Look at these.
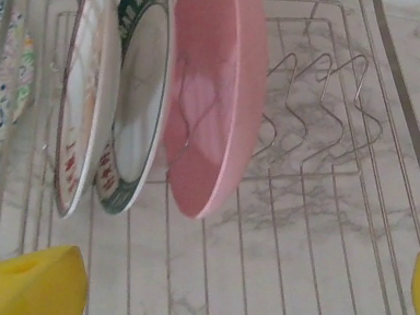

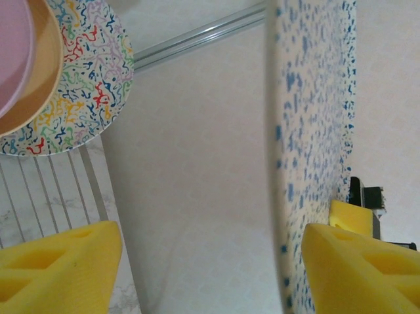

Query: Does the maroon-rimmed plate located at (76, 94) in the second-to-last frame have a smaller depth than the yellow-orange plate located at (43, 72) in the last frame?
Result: no
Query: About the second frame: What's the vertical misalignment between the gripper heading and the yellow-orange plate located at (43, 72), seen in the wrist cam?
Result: up 1.7 cm
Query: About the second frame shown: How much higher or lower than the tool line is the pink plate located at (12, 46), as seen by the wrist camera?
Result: up 4.4 cm
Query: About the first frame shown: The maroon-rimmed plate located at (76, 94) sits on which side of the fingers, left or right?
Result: left
